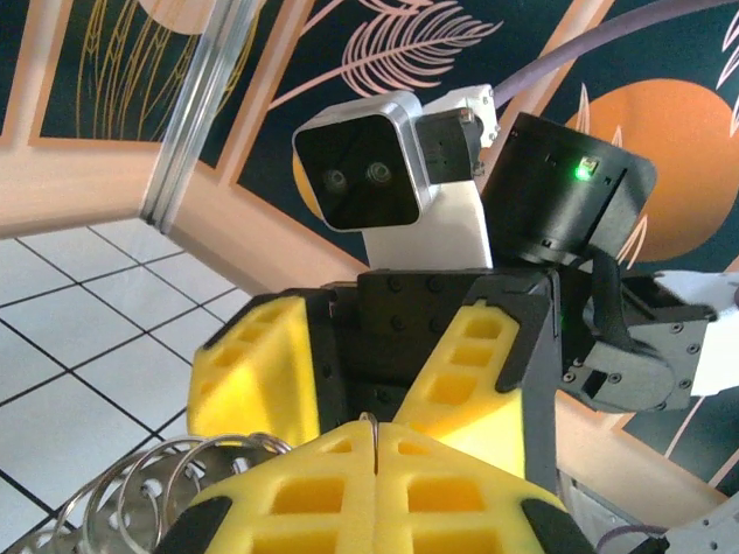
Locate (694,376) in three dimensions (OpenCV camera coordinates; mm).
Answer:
(169, 52, 240)

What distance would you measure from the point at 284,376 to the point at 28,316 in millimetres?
417

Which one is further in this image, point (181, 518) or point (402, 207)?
point (402, 207)

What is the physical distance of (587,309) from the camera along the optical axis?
0.758 feet

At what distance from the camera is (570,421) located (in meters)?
0.693

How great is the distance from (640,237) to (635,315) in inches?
17.18

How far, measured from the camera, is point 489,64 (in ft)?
1.995

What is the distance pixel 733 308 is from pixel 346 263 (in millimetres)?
541

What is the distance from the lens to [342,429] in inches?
3.40

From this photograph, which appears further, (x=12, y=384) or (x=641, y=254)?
(x=641, y=254)

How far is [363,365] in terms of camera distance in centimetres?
18.7

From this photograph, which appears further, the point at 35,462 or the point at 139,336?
the point at 139,336

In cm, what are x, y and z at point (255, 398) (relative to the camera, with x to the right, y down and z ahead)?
(-3.6, 3.8, 14.5)

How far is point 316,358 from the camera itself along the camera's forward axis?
17.6 cm

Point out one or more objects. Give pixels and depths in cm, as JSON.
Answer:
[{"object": "small green lamp", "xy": [581, 169], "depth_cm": 20.7}]

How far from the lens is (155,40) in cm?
59.2

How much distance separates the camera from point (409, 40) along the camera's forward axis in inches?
24.69

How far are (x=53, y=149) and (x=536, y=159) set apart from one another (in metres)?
0.573
